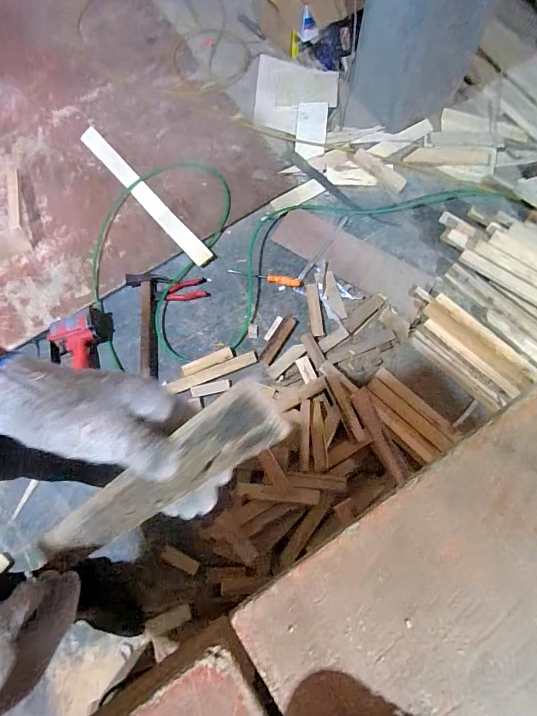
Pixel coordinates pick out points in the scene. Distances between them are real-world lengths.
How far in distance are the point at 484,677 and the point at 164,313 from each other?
43.70 inches

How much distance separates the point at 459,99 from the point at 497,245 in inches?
25.42

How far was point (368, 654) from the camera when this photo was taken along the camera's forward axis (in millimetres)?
249

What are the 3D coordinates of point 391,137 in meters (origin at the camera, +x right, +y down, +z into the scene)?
(0.413, -0.740, 1.261)

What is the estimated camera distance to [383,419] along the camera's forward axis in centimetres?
101.6

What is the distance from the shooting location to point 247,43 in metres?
1.410

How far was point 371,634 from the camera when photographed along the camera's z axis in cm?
25.2

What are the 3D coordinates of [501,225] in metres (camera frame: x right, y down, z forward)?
(0.639, -0.364, 1.030)

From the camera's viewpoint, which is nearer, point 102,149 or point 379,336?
point 379,336

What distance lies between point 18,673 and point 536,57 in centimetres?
196.5

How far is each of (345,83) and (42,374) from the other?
4.917ft

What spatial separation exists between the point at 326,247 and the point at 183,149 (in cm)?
65.8

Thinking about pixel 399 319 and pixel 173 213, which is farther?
pixel 173 213

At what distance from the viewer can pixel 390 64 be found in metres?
1.208

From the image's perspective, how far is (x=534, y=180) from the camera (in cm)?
121.7

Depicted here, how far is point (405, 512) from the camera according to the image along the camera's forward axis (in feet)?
0.888

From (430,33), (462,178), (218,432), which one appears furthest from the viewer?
(462,178)

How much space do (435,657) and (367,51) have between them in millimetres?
1551

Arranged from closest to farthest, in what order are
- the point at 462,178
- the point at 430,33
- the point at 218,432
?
the point at 218,432
the point at 430,33
the point at 462,178

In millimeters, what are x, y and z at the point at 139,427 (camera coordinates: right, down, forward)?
(-90, 48, 261)

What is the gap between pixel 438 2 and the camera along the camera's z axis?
39.92 inches

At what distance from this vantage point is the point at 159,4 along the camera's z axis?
166.1 cm

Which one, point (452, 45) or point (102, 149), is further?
point (102, 149)
